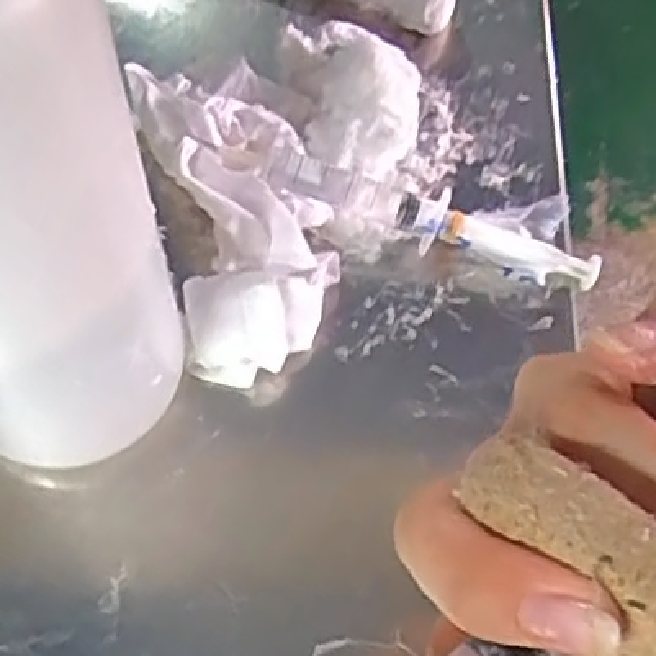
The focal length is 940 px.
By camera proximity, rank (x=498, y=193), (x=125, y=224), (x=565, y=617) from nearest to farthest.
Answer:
(x=565, y=617)
(x=125, y=224)
(x=498, y=193)

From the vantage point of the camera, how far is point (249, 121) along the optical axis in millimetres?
397

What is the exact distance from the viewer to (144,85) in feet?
1.303

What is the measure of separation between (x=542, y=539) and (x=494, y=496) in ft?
0.035

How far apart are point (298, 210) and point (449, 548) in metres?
0.255

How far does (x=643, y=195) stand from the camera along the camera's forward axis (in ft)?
4.558

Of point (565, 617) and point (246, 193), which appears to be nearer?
point (565, 617)

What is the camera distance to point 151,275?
1.043ft

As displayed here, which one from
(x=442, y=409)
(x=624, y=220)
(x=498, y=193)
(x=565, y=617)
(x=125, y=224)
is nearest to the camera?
(x=565, y=617)

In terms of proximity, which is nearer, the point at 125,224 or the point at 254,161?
the point at 125,224

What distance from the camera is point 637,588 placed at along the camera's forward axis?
0.477ft

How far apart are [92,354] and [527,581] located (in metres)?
0.197

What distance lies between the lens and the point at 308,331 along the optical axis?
0.382 meters

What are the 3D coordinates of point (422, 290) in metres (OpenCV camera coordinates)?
(0.041, -0.016, 0.406)

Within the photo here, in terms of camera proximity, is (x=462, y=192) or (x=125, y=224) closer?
(x=125, y=224)

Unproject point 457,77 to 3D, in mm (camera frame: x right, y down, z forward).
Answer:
(64, -124, 467)

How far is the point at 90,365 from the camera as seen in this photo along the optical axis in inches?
12.40

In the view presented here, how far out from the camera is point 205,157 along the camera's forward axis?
387 millimetres

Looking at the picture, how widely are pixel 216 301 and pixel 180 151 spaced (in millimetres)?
64

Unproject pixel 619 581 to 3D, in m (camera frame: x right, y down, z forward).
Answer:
(0.044, 0.039, 0.146)

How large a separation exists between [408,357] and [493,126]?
0.130 metres

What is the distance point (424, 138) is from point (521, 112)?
0.172 ft

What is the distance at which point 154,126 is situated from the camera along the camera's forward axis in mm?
391
